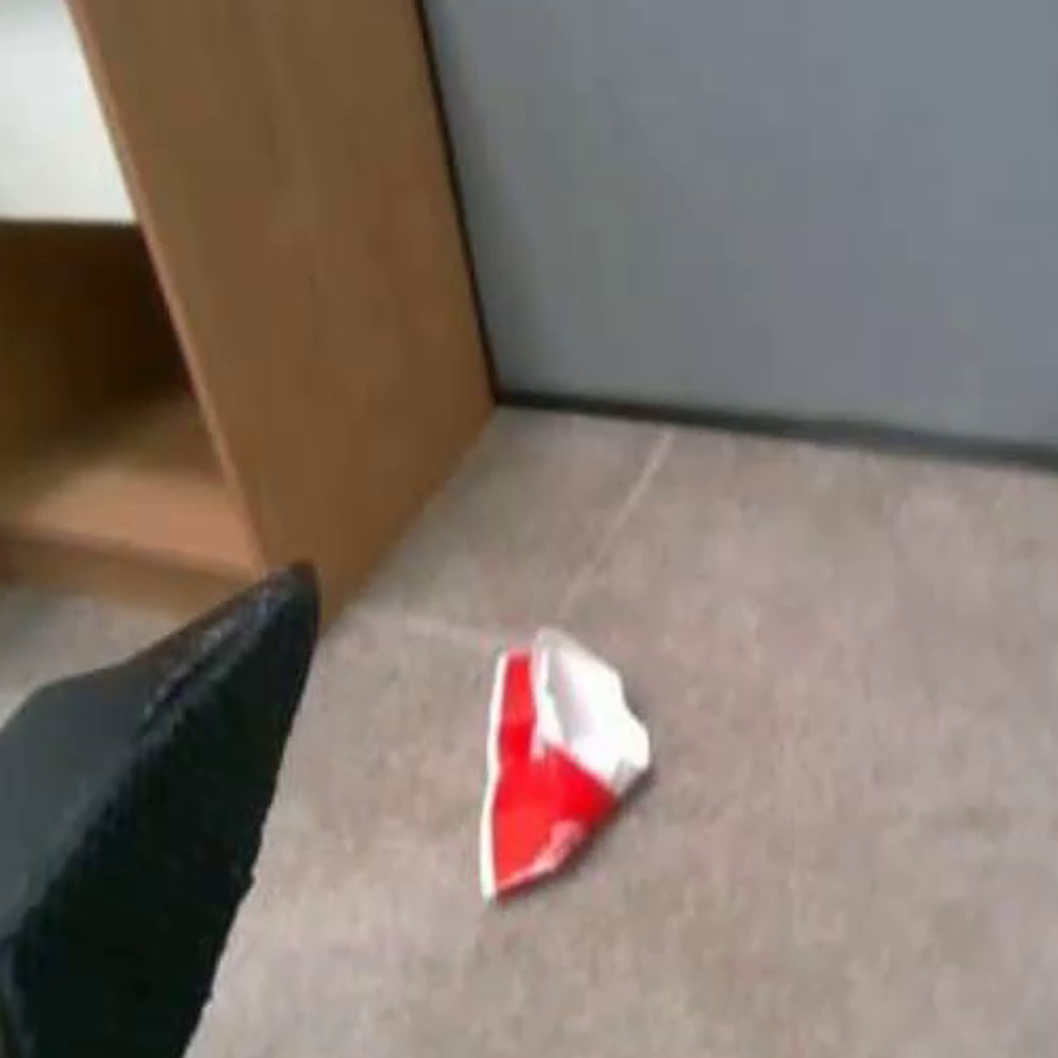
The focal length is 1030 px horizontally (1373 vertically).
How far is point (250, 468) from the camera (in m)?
0.768
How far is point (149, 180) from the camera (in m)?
0.666
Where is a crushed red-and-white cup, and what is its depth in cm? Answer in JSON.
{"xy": [568, 745], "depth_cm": 67.1}
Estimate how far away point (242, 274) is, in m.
0.745
